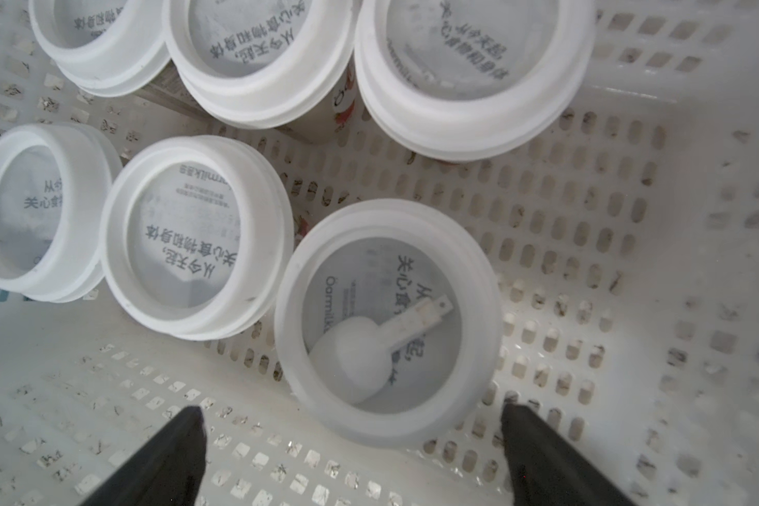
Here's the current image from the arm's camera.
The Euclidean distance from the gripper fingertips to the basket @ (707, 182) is 17.2cm.
